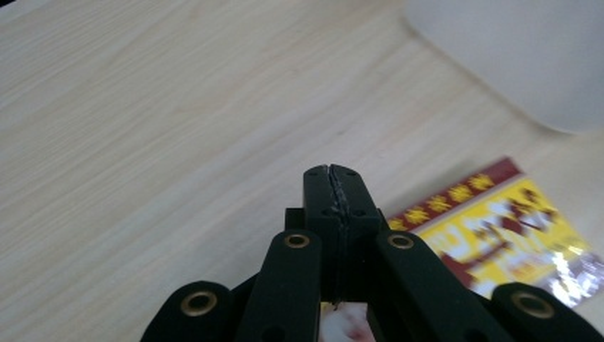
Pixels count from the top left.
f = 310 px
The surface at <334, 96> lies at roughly seven inches from the camera.
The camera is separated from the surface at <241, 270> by six inches.
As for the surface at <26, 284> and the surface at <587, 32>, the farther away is the surface at <587, 32>.
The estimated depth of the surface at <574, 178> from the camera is six inches.
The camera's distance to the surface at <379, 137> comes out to seven inches.
